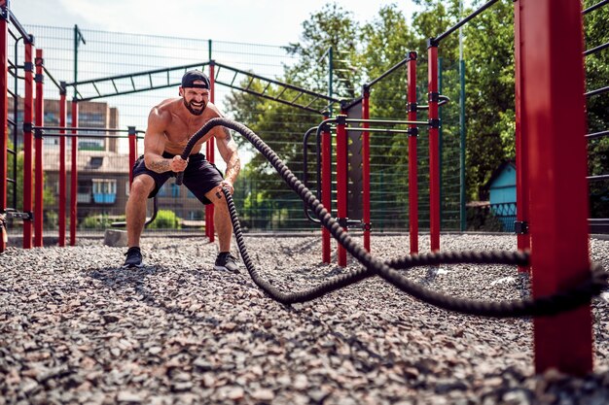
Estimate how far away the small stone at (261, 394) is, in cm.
129.7
